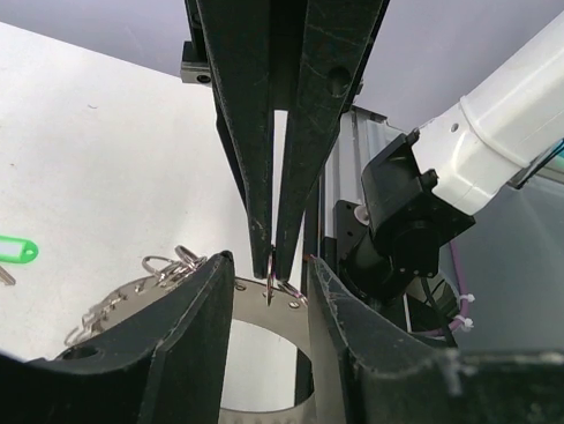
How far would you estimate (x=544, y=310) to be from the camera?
1.657ft

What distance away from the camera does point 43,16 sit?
23.10 inches

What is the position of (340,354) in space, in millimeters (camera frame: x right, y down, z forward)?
(10, 23, 74)

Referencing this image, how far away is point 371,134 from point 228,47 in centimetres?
52.4

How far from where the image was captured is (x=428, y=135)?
334 mm

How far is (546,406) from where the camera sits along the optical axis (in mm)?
31

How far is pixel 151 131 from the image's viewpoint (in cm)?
49.6

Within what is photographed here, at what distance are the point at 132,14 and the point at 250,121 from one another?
519 mm

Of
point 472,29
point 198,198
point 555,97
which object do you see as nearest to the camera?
point 555,97

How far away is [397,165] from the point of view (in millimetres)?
352

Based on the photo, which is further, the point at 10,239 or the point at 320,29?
the point at 10,239

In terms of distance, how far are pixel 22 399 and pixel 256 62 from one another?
11.8 centimetres

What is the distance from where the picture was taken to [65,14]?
0.583 meters

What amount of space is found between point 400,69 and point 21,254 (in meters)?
0.499

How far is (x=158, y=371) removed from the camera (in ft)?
0.213

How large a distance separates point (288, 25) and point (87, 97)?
0.425m

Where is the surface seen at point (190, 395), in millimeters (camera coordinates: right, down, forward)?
(-17, 35, 86)

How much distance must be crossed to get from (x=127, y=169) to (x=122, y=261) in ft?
0.363

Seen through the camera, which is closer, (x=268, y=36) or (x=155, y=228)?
(x=268, y=36)

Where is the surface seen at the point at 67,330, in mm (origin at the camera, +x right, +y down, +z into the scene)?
(-155, 86, 326)

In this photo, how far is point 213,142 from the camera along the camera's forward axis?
0.516 metres

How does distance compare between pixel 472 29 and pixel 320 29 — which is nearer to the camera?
pixel 320 29

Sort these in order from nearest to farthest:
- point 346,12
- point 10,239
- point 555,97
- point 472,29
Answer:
point 346,12
point 555,97
point 10,239
point 472,29
